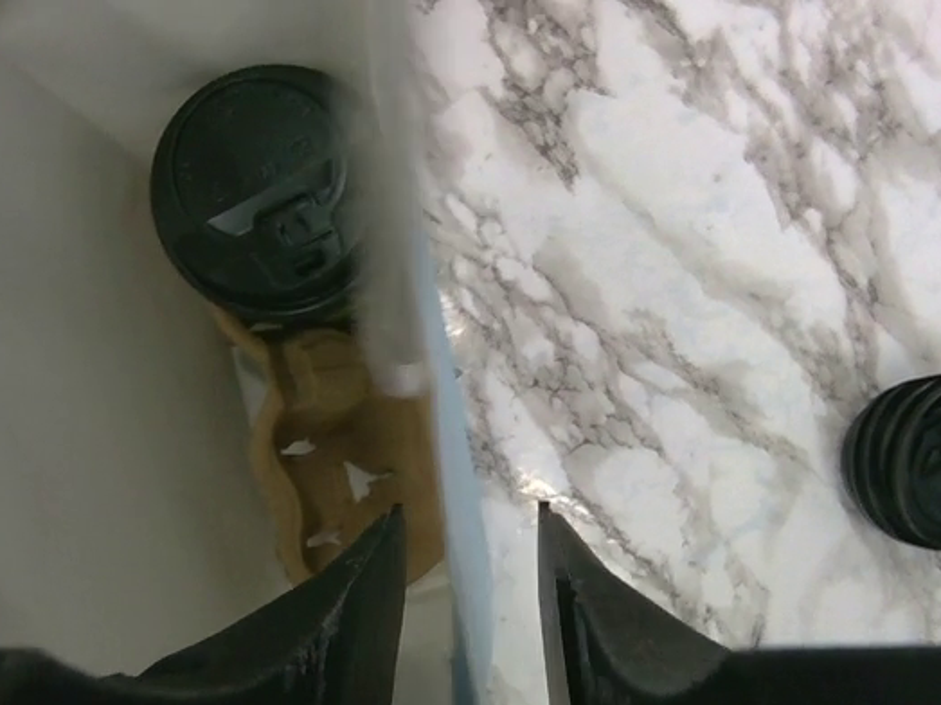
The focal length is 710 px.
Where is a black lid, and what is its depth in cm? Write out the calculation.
Location: (249, 171)
Edges: (237, 72), (265, 321)
Span in the image = sqrt((265 - 237)^2 + (321 - 72)^2) = 251 px
Actual span: about 8.4 cm
Distance from the camera = focal length * actual span / span in the image = 710 * 8.4 / 251 = 23.8 cm
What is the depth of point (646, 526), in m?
0.39
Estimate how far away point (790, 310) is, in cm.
39.2
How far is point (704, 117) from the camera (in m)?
0.39
